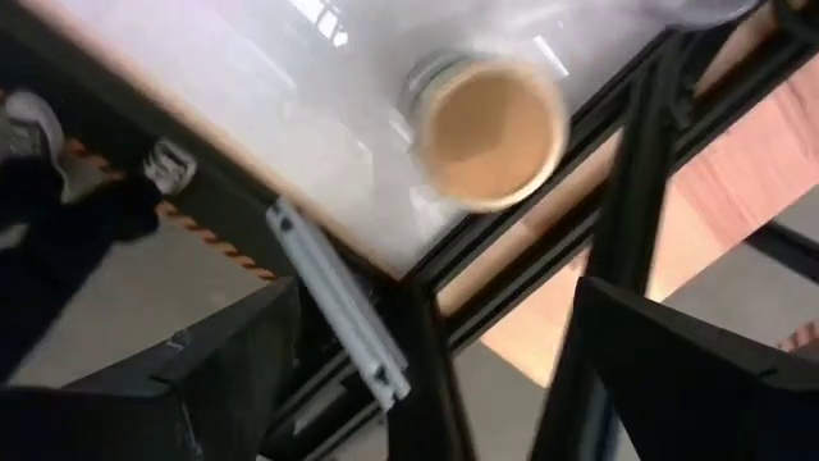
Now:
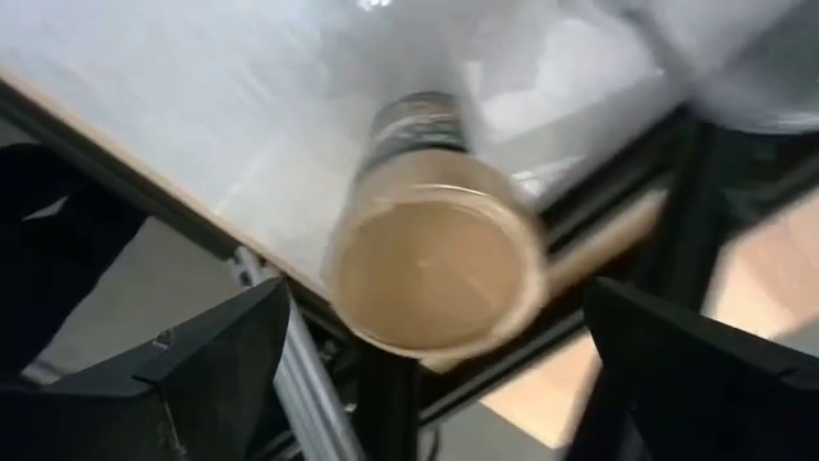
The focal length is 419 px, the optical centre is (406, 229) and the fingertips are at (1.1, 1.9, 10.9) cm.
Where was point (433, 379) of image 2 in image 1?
[445, 319]
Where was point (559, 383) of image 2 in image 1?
[547, 313]
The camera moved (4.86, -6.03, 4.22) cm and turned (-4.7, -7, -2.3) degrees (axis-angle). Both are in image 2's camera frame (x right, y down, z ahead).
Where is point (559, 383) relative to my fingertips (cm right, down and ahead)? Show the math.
Same point in image 1: (547, 313)
Lens distortion: small
Without the rotation = (547, 313) rotated by (4.7, 7, 2.3) degrees = (601, 288)
Shift in y = 288 − 383 = -95 px
Pixels from centre = 288 − 229 = 59 px
Depth = (focal length × move down − pixels from centre × move ahead) / shift = (419 × (-6.03) − 59 × 4.22) / (-95) = (-2526.57 − 248.98) / (-95) = -2775.55 / (-95) = 29.2 cm
Right of the camera ≈ 10.8 cm
Down from the camera ≈ 10.9 cm
From the fingertips = (right, down, depth) − fingertips = (10.8, 10.9, 29.2) − (1.1, 1.9, 10.9) = (9.7, 9.0, 18.3) cm
Would the fingertips close on that exact spot? no
